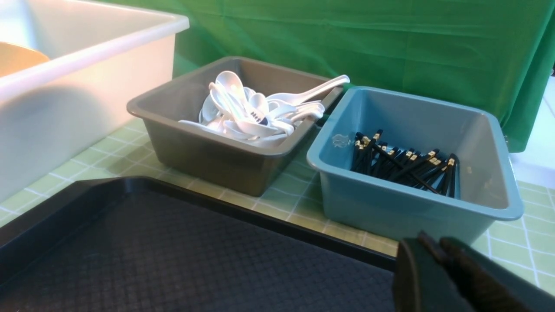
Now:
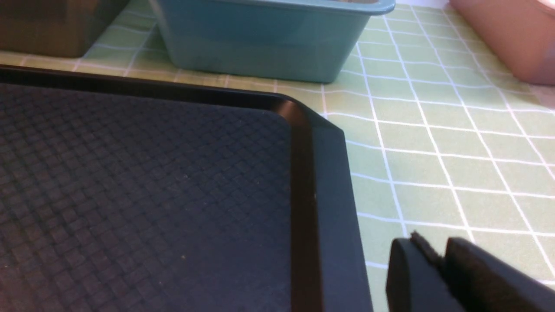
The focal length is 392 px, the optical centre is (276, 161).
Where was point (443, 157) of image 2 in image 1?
out of view
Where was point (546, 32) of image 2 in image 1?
out of view
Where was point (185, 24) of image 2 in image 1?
[343, 193]
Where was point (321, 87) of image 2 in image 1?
hidden
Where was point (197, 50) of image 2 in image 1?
[346, 211]
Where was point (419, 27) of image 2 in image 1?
[553, 214]
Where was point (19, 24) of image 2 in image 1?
[229, 171]
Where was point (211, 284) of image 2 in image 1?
out of view
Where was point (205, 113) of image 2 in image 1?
[344, 265]
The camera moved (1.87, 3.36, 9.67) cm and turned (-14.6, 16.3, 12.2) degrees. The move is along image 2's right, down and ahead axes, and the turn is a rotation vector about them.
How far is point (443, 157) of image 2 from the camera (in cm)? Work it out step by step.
Same point in image 1: out of view, so can't triangulate
Depth ≈ 31.8 cm
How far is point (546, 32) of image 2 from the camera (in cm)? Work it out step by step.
Same point in image 1: out of view, so can't triangulate
Depth ≈ 38.5 cm
